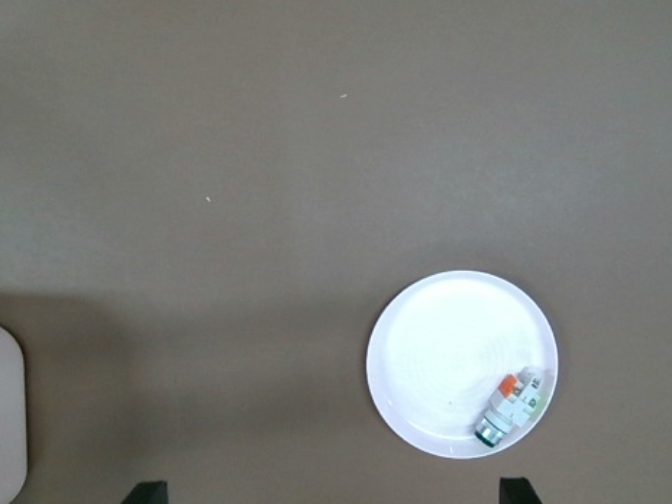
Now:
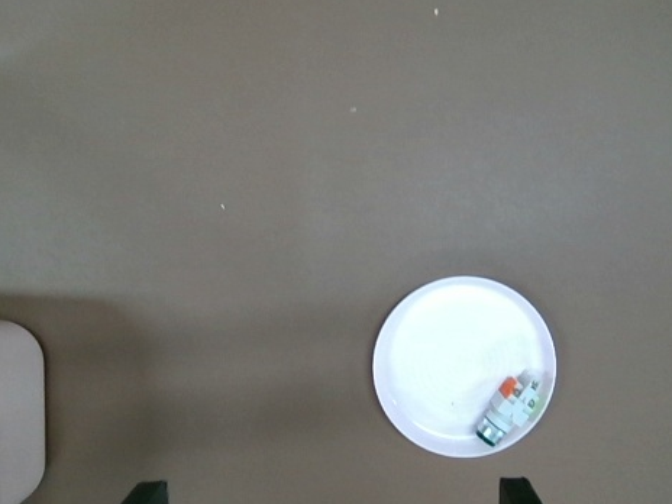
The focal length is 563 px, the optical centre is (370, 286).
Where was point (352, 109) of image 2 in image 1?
[343, 95]
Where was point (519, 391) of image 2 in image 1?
[519, 390]
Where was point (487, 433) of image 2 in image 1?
[486, 434]
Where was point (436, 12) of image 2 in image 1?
out of view
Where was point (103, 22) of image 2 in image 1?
[79, 4]
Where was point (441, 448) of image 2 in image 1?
[438, 449]
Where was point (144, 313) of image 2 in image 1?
[127, 311]
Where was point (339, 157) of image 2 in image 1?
[330, 145]
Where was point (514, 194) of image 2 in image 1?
[513, 184]
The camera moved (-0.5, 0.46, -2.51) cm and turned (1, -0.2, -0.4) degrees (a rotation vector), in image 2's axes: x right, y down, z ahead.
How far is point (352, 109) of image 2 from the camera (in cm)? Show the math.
Match in image 1: (343, 95)
Lens distortion: small
With the camera's turn undone = (343, 95) rotated by (-1, 0.2, 0.4) degrees = (346, 106)
Parallax in x = 346 - 352 = -6 px, too small to triangulate
Depth: about 57.5 cm
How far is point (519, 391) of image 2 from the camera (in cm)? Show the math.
Match in image 1: (519, 390)
Lens distortion: small
With the camera's turn undone = (519, 390) rotated by (-1, 0.2, 0.4) degrees = (521, 401)
Parallax in y = 401 - 391 = 10 px
Pixels from centre = 401 - 286 = 115 px
Depth = (focal length * move down - pixels from centre * move ahead) / parallax = (563 * 0.46 - 115 * (-2.51)) / 10 = (258.98 - (-288.65)) / 10 = 547.63 / 10 = 54.8 cm
